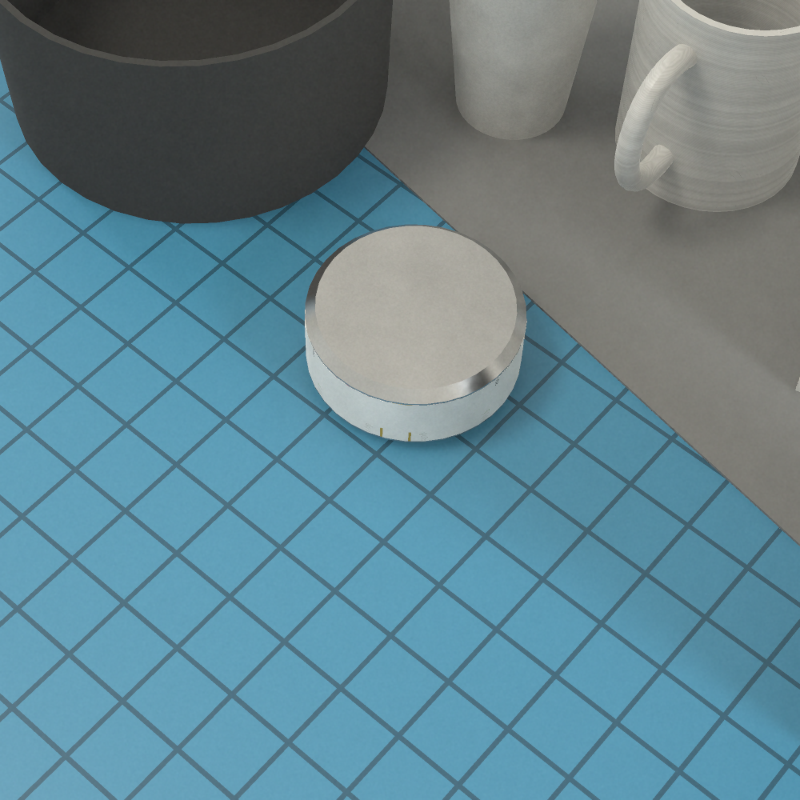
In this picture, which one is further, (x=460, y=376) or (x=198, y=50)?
(x=198, y=50)

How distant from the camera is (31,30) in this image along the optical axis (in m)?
0.647

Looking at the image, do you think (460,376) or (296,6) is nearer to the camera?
(460,376)

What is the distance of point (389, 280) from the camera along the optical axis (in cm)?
66.1

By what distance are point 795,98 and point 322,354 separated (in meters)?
0.214

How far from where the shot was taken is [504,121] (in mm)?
736

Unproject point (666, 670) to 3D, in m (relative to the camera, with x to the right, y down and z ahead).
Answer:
(0.095, 0.096, 0.613)

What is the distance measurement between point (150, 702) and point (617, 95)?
343mm

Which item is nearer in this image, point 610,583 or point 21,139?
point 610,583

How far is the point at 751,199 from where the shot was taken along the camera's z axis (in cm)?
72.5

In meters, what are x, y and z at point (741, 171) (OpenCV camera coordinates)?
(0.140, -0.094, 0.706)

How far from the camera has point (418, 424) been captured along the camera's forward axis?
0.647 m

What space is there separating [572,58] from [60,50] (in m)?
0.210

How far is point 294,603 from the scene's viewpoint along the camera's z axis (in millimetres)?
624

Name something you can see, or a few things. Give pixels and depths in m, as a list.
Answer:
- can [414,333]: 0.648 m

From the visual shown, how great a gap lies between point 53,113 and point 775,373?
0.305 meters

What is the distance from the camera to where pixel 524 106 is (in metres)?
0.726

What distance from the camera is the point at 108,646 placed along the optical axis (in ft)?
2.013
